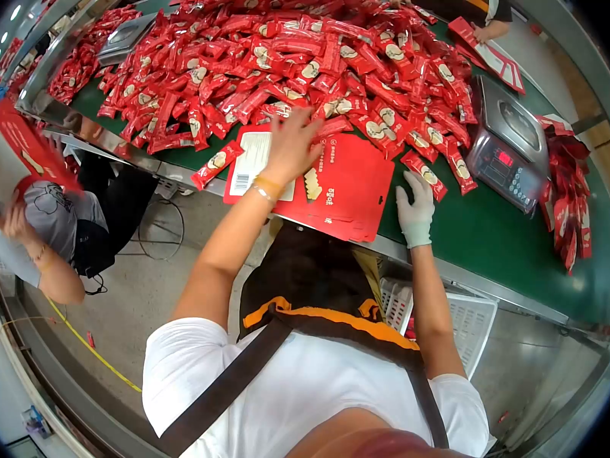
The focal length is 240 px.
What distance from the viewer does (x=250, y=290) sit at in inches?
21.24

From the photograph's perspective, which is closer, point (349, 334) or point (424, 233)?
point (349, 334)

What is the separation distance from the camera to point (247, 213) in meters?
0.383

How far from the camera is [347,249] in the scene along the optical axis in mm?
616

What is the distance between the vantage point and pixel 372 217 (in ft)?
1.606

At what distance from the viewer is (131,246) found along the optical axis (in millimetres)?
1178

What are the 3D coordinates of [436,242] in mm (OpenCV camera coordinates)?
(317, 32, 496)

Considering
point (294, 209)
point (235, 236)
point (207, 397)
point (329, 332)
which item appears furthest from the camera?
point (294, 209)

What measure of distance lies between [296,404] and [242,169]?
0.470 meters

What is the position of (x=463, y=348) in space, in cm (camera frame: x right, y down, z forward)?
(75.0, 55.2, 79.7)

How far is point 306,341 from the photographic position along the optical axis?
0.247 m

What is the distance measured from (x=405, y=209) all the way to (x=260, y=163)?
1.078ft

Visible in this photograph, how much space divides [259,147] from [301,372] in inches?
18.28

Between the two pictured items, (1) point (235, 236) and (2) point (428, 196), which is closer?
(1) point (235, 236)

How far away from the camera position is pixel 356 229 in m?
0.485

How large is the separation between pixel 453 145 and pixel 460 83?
18.0 cm

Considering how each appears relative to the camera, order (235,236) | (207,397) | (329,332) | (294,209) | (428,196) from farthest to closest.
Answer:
(294,209), (428,196), (235,236), (329,332), (207,397)

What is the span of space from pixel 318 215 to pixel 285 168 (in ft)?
0.453

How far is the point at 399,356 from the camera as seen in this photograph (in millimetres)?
248

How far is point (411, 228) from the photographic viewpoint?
0.435 meters

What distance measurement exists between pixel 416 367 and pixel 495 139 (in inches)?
22.51

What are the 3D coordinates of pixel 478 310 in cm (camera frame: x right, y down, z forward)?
(80.7, 37.0, 80.9)

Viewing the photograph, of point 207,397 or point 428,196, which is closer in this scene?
point 207,397
